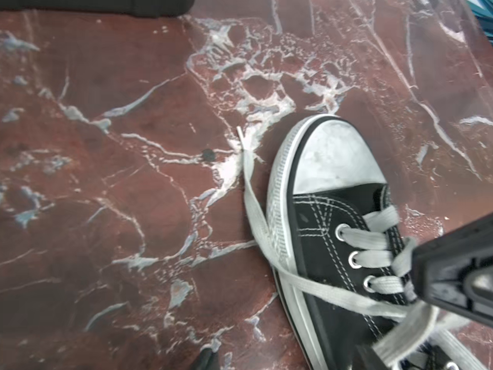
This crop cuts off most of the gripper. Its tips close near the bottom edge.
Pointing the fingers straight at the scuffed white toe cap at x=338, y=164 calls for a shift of three centimetres right and four centimetres up.
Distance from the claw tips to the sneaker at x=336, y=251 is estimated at seven centimetres.
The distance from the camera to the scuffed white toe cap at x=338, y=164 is sixteen centimetres.
